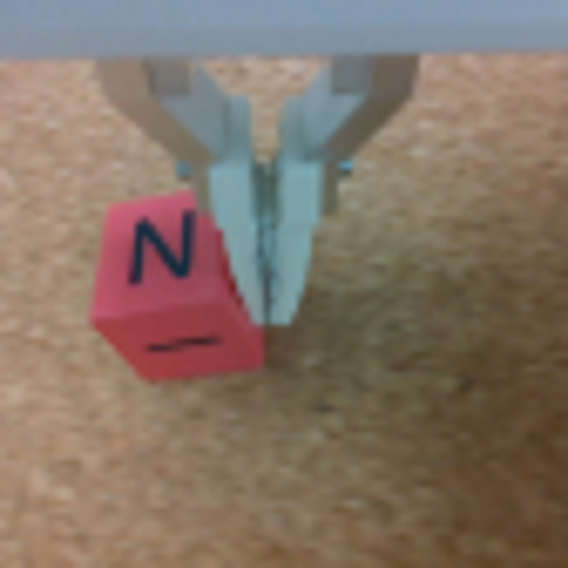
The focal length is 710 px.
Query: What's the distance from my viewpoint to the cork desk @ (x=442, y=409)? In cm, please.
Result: 16.9 centimeters
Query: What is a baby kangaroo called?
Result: A joey
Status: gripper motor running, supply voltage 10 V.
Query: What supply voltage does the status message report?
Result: The reported supply voltage is 10 V.
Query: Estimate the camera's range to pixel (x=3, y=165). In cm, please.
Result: 25.0 centimeters
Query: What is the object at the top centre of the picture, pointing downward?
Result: It is a robot gripper with its fingers pointing down.
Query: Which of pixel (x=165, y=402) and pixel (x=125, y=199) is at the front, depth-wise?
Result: pixel (x=165, y=402)
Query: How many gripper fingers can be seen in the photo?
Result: Two fingers
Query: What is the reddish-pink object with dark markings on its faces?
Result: A block
